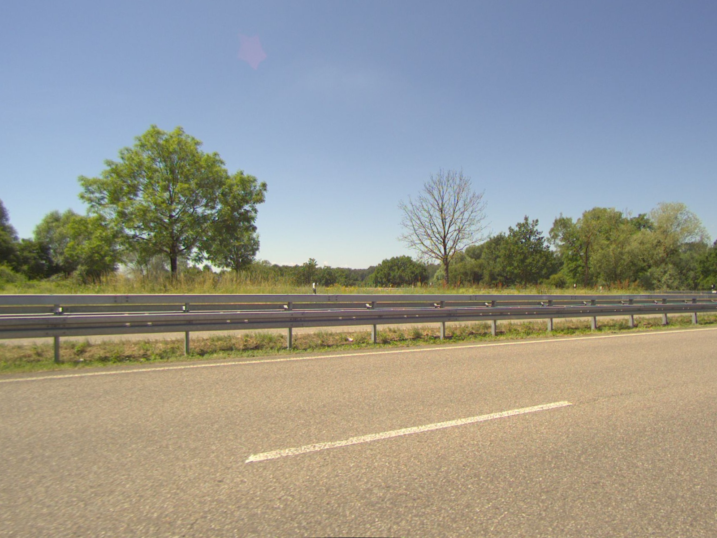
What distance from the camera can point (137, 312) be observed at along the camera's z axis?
7.39 m

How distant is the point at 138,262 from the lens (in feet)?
85.4

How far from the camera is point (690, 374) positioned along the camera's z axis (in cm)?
684

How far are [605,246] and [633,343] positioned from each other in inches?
1878

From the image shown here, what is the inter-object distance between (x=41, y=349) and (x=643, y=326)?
15.3m

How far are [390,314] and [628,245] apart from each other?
5198 cm

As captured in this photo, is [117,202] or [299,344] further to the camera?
[117,202]

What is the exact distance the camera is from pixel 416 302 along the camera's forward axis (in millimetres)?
11052

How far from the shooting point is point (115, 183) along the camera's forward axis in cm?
2305

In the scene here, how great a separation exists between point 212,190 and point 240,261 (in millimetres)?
21419

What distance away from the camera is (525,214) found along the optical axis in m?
53.3

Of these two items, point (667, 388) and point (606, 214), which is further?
point (606, 214)

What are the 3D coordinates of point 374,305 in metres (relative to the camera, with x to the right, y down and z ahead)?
(0.36, 0.79, 9.91)

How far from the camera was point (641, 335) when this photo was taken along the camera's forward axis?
36.6 ft

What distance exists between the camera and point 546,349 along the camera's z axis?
346 inches

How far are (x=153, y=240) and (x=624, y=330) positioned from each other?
22260 millimetres

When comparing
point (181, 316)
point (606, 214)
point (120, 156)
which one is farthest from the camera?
point (606, 214)

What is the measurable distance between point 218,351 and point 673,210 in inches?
2363

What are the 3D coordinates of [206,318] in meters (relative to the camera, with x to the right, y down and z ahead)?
(-2.76, 0.86, 7.98)

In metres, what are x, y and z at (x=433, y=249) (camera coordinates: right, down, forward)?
(5.98, -1.46, 35.38)

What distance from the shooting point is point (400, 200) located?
120 feet

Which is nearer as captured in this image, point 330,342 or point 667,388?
point 667,388

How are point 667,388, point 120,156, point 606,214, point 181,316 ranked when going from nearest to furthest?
point 667,388, point 181,316, point 120,156, point 606,214
